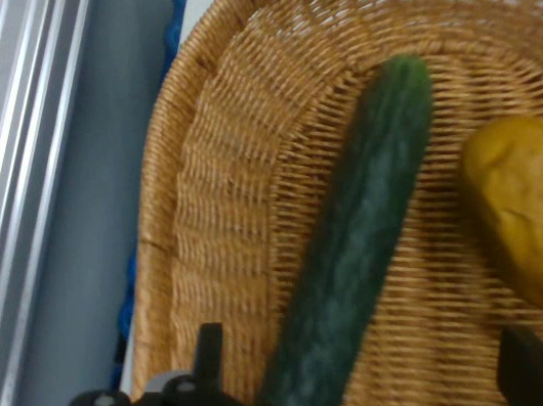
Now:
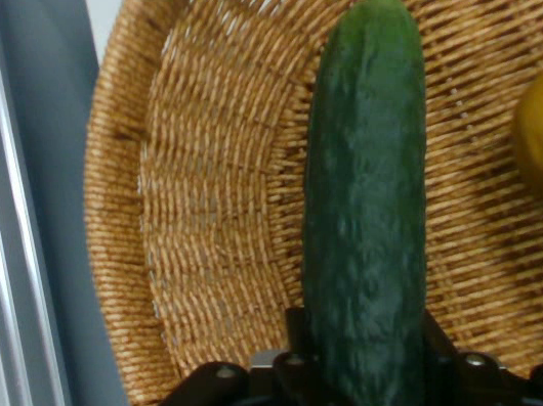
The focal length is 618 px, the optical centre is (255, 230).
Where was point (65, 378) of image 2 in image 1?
[44, 245]
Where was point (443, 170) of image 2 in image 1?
hidden
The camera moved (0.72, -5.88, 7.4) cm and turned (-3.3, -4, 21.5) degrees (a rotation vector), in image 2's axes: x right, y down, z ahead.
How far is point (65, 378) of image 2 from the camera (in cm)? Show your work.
Same point in image 1: (44, 245)
Lens distortion: small
With the camera's turn undone = (44, 245) rotated by (3.3, 4, -21.5) degrees = (104, 277)
Disparity in y = 277 - 378 = -101 px
Pixels from centre = 277 - 230 = 47 px
Depth = (focal length × move down - pixels from centre × move ahead) / disparity = (618 × (-5.88) - 47 × 7.4) / (-101) = (-3633.84 - 347.8) / (-101) = -3981.64 / (-101) = 39.4 cm
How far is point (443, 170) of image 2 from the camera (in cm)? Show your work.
Same point in image 1: hidden, so can't triangulate
Depth by eye ≈ 23.2 cm
